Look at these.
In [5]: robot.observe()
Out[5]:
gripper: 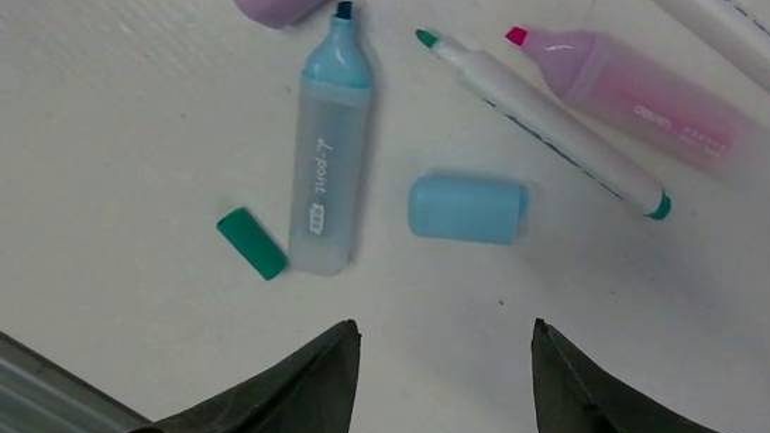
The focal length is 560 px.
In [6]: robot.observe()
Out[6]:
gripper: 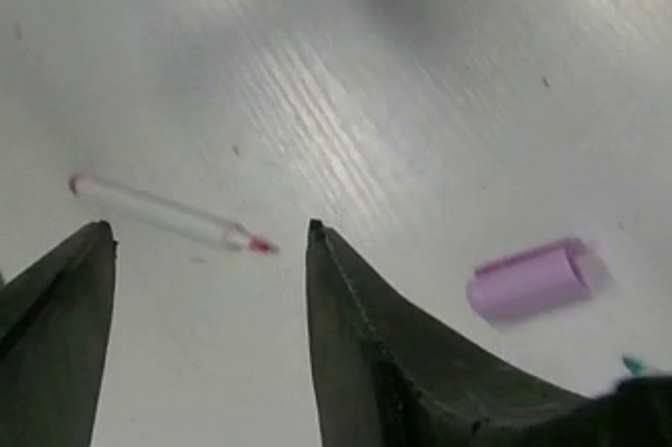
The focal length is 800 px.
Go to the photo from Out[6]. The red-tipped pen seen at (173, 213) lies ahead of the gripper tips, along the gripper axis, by 0.138 m.
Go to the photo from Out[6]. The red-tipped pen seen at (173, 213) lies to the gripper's left.
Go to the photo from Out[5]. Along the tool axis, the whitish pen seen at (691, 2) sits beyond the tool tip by 0.094 m.
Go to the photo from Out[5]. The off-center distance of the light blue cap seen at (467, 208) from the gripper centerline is 0.007 m right.
